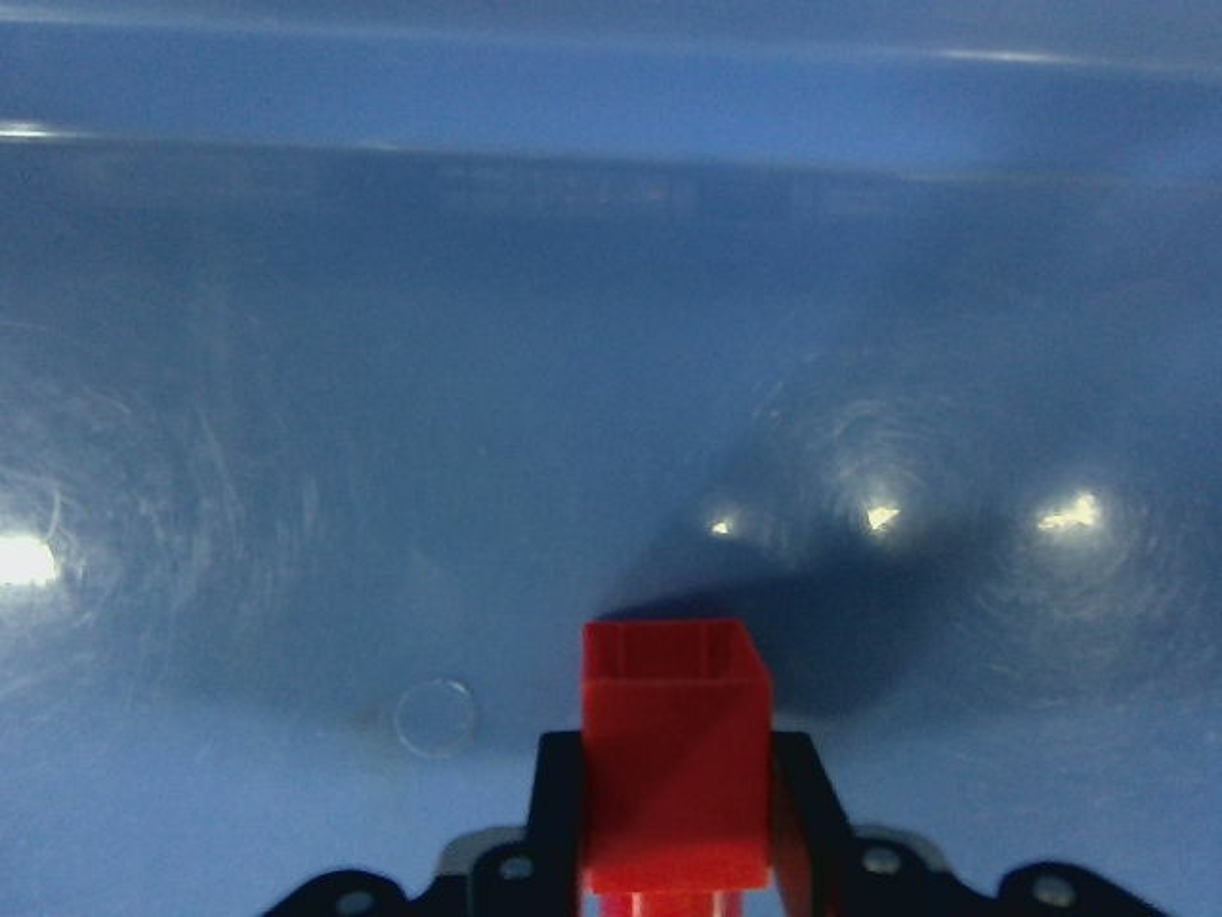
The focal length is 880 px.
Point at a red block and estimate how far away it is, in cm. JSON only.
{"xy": [676, 692], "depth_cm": 14.4}
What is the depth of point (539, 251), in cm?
16.5
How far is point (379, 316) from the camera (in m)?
0.17
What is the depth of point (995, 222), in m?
0.17
